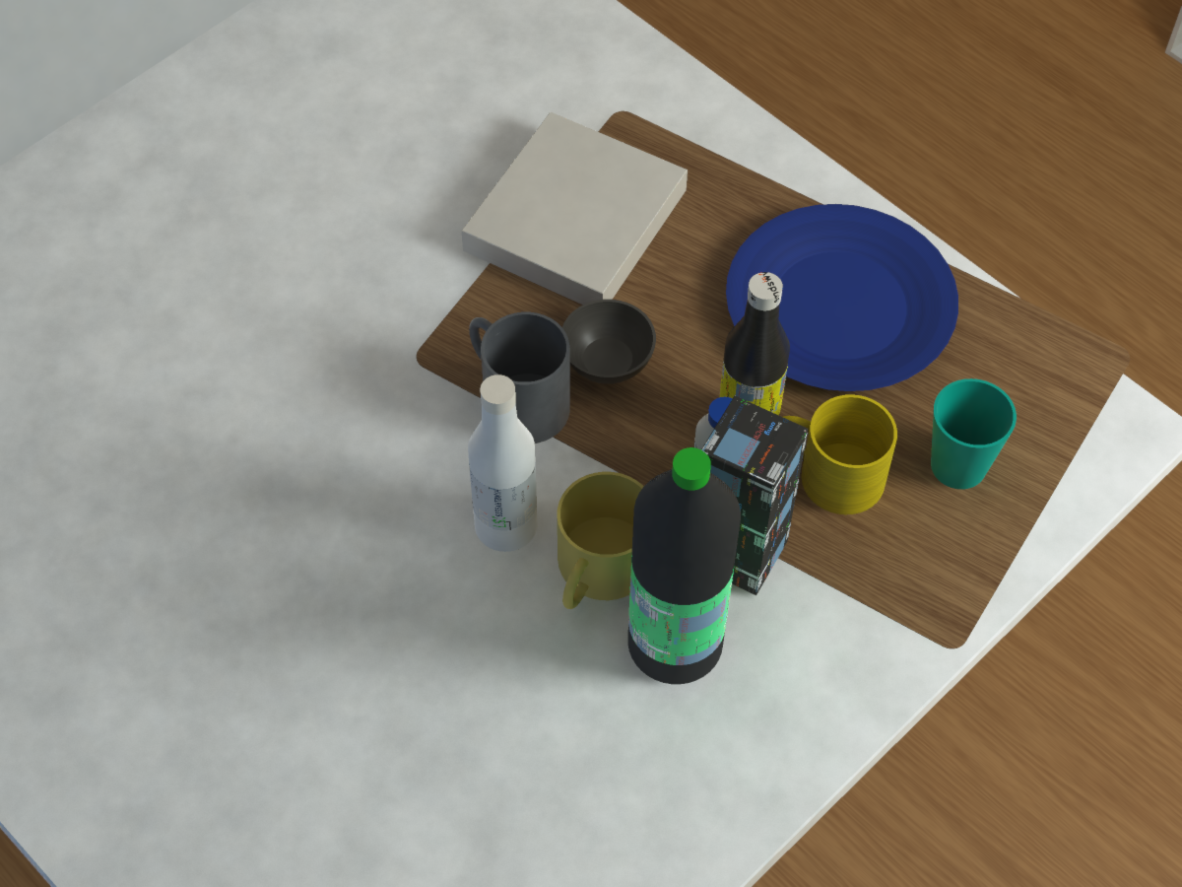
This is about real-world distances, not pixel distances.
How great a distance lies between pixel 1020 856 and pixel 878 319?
3.266 ft

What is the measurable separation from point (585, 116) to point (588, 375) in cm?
36.8

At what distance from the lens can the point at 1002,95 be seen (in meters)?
3.406

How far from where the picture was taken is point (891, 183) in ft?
10.825

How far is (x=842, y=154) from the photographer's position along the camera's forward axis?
3.333m

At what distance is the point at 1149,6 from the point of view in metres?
3.520

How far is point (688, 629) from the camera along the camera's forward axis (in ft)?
5.596

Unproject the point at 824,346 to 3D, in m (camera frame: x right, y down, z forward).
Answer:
(0.236, -0.098, 1.994)

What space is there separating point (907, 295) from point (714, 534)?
53.6 cm

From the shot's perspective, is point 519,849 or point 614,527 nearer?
point 519,849

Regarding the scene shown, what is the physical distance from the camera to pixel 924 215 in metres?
3.264

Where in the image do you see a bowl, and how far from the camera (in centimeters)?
(609,340), 199.6 centimeters

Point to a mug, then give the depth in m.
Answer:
(850, 443), 1.929 m

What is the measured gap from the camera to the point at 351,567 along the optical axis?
6.107 ft

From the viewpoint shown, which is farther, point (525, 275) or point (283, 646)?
point (525, 275)

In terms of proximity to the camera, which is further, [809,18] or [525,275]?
[809,18]

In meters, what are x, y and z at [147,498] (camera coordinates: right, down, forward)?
(-0.426, 0.053, 1.900)

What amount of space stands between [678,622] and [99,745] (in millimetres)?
530

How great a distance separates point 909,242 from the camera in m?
2.048
